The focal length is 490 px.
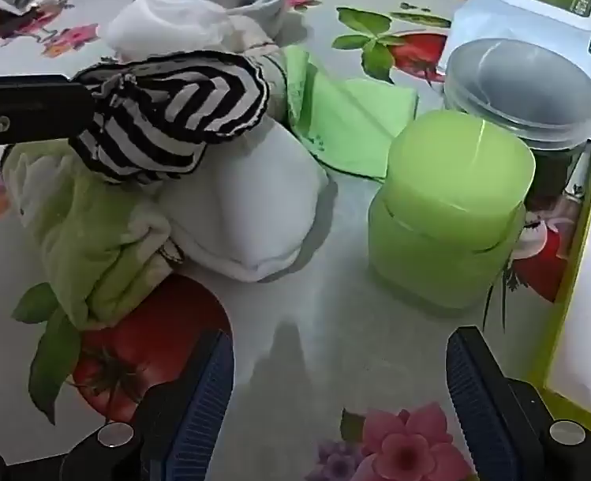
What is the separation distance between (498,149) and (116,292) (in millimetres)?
146

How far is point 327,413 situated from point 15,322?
141mm

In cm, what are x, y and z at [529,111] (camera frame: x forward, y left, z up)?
(17.2, -9.3, 5.1)

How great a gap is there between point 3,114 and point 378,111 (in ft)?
0.606

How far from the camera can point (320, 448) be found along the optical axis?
6.07 inches

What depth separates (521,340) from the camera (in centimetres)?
17.3

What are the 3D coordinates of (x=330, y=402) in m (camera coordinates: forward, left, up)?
(0.164, -0.012, -0.057)

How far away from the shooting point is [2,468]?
69 millimetres

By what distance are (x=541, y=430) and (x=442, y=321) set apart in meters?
0.109

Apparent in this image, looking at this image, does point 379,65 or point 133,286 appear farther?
point 379,65

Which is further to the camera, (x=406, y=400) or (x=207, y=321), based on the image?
(x=207, y=321)

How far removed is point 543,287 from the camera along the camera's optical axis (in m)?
0.188

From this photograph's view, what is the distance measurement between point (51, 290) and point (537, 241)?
221 millimetres

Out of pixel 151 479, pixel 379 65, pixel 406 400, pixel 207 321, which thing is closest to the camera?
pixel 151 479

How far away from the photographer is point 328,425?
0.159 metres

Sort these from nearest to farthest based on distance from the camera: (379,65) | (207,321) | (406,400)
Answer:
1. (406,400)
2. (207,321)
3. (379,65)

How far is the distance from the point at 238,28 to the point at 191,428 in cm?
19.9

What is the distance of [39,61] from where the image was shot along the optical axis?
338mm

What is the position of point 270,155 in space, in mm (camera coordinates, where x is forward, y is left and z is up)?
(184, 10, 32)

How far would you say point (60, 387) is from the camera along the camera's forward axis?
0.170m

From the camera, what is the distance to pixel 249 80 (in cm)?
18.0

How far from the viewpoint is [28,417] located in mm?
162

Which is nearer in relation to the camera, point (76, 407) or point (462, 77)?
point (76, 407)
